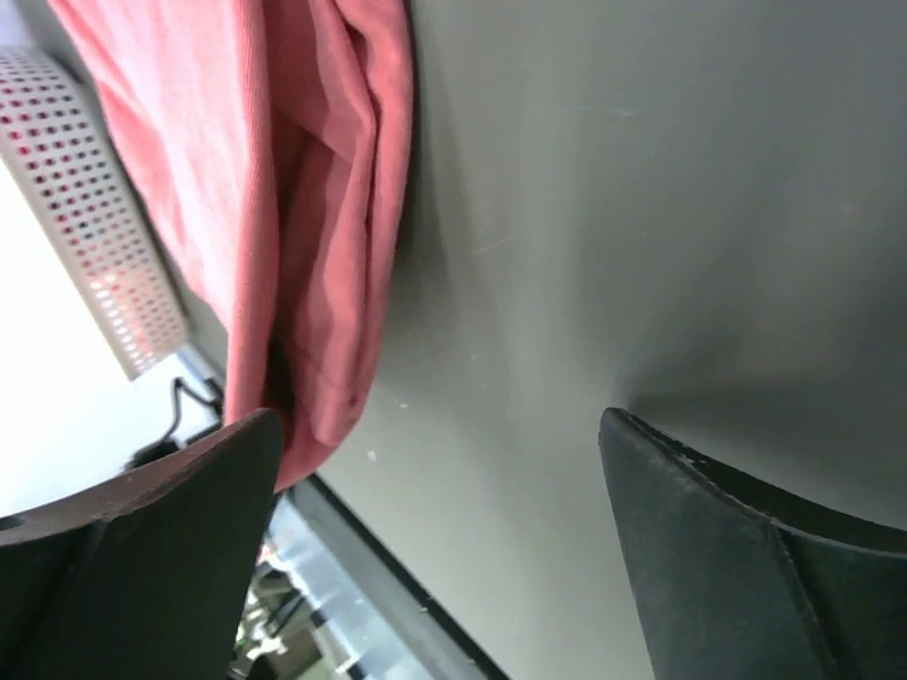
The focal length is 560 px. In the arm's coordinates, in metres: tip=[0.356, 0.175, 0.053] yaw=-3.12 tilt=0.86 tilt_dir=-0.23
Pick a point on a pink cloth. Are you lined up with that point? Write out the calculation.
Pink cloth: pixel (260, 114)
Spot straight below the gripper: (535, 357)
Offset right in the image ≈ -0.071 m
Offset up in the image ≈ 0.064 m
Image right, in the arm's axes = (cos(yaw), sin(yaw)) = (cos(-3.12), sin(-3.12)) = (-1.000, -0.022)
Image up, in the arm's axes = (-sin(yaw), cos(yaw)) = (0.022, -1.000)
Move = offset right × image right + offset up × image up = -0.071 × (-1.000, -0.022) + 0.064 × (0.022, -1.000) = (0.072, -0.062) m
Target = tip + move = (0.356, 0.175) + (0.072, -0.062) = (0.428, 0.113) m
Length of the move = √(0.072² + (-0.062)²) = 0.095 m
Lined up (within 0.02 m)? 0.095 ≥ 0.02, so no
